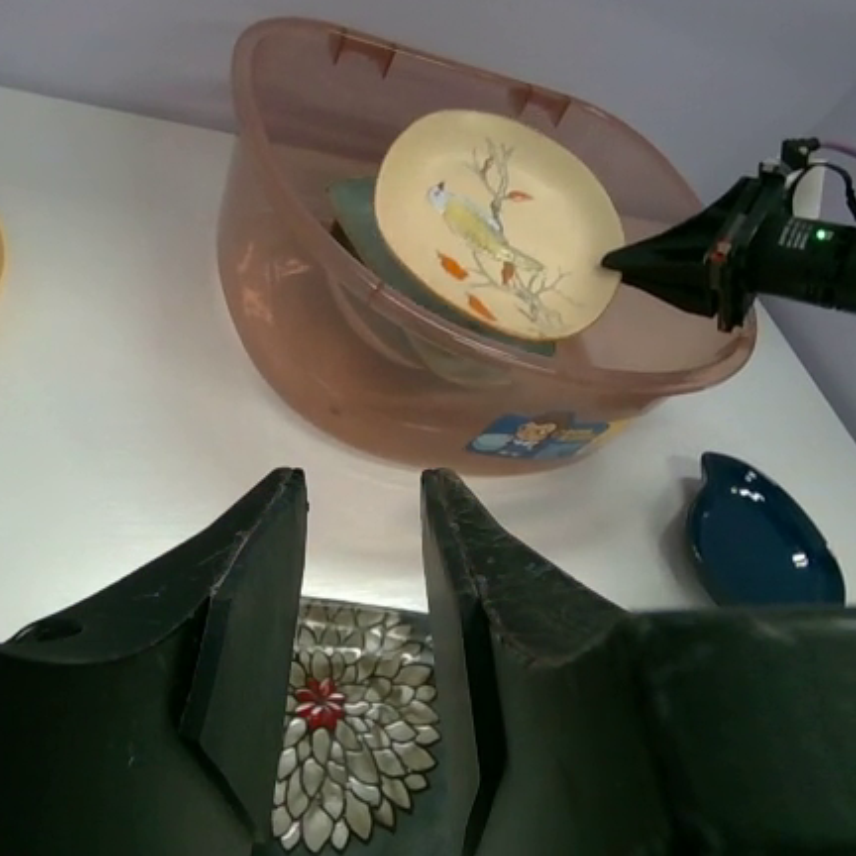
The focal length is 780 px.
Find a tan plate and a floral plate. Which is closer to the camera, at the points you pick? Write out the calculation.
Tan plate: at (500, 220), depth ≈ 58.0 cm
Floral plate: at (359, 791), depth ≈ 39.9 cm
Depths: 39.9 < 58.0
Closer: floral plate
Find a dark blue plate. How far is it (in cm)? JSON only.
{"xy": [761, 553], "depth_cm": 63.1}
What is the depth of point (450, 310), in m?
0.523
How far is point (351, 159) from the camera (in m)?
0.671
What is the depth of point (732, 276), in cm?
51.7
